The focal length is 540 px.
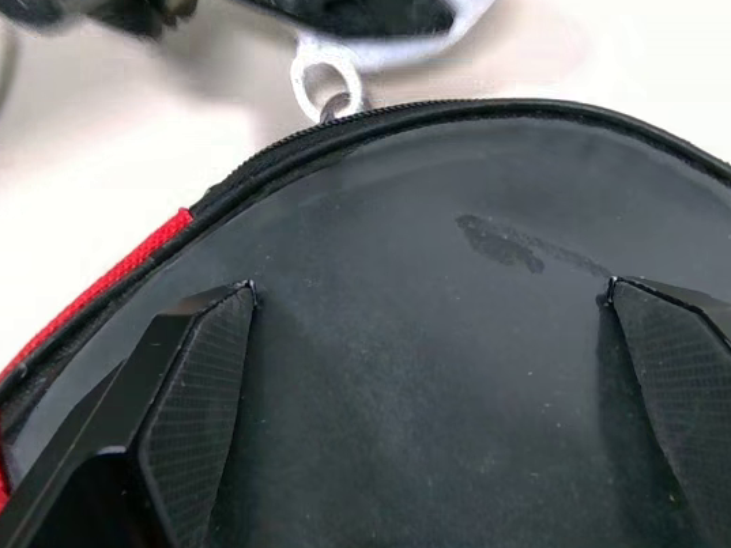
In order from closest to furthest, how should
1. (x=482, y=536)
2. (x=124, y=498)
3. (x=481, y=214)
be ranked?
1. (x=124, y=498)
2. (x=482, y=536)
3. (x=481, y=214)

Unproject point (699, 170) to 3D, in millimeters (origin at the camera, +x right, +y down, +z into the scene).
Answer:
(75, -23, 118)

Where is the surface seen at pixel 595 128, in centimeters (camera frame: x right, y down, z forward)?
(5.4, -3.4, 12.2)

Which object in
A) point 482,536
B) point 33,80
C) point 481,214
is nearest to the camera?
point 482,536

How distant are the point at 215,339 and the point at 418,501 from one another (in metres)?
0.041

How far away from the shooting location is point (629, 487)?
86 mm

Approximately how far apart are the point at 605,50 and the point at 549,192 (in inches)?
2.94

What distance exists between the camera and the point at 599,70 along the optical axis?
0.156 metres

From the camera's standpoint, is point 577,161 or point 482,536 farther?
point 577,161

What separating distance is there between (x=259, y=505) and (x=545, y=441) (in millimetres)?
48

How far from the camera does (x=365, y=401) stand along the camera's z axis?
0.096 meters

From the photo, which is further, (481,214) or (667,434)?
(481,214)

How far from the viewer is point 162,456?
6.4 cm

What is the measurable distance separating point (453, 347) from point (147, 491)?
5.8 centimetres

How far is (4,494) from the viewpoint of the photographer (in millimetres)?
85

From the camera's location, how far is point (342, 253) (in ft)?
0.359

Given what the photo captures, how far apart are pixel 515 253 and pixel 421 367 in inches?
1.26

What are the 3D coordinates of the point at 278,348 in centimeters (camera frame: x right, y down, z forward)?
(-1.6, 1.4, 10.0)

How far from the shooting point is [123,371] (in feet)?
0.225

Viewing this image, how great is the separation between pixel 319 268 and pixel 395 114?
40mm

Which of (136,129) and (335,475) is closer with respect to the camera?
(335,475)

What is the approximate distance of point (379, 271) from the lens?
0.108 m

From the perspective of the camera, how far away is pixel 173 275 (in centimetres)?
10.7
